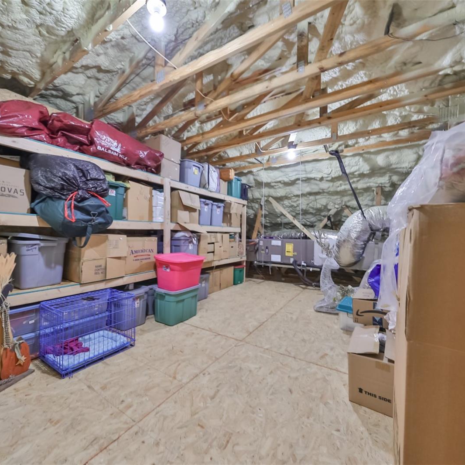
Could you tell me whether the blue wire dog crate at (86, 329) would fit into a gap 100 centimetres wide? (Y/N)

Y

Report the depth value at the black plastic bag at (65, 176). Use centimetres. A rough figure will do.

About 182 centimetres.

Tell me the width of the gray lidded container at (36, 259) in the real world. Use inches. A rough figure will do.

About 17 inches across.

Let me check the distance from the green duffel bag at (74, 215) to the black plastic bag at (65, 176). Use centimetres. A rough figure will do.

Roughly 26 centimetres in a straight line.

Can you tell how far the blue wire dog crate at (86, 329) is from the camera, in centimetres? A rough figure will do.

Around 197 centimetres.

